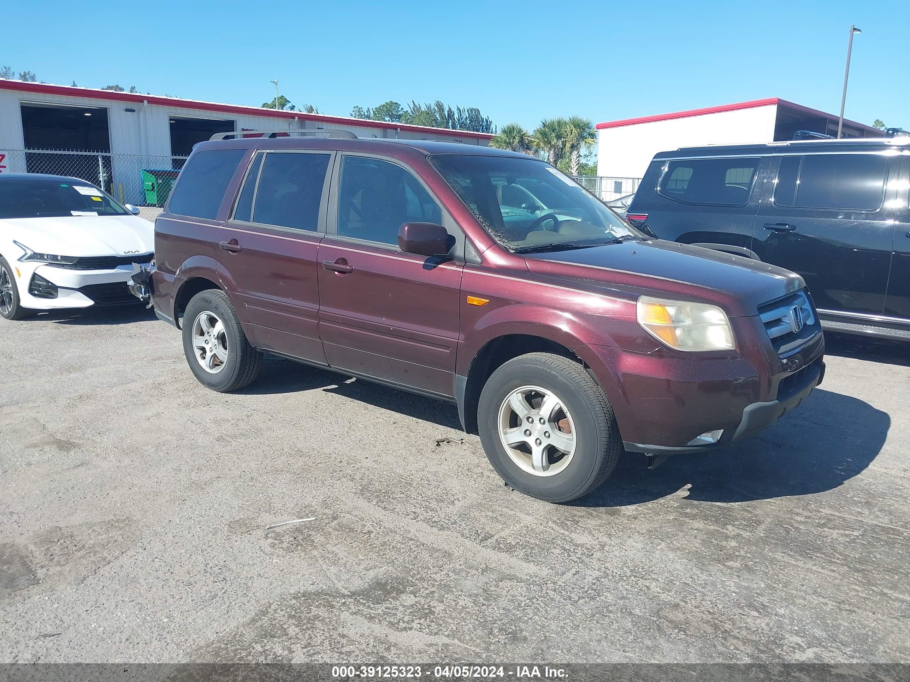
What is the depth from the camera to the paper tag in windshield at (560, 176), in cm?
535.2
